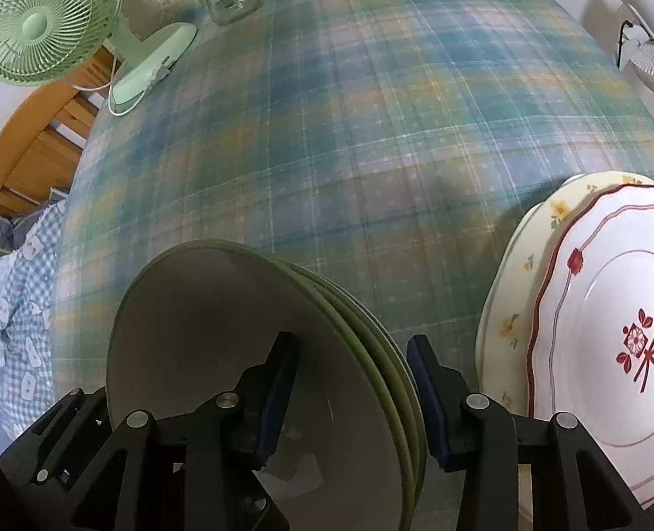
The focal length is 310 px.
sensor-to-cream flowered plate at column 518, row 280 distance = 12.0 centimetres
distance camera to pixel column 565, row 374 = 10.9 centimetres
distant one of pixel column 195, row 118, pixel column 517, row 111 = Pixel column 195, row 118
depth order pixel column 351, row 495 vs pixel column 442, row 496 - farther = Pixel column 442, row 496
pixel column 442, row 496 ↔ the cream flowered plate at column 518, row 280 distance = 13.4 centimetres
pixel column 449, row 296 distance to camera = 16.7 centimetres
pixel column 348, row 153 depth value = 20.8 centimetres
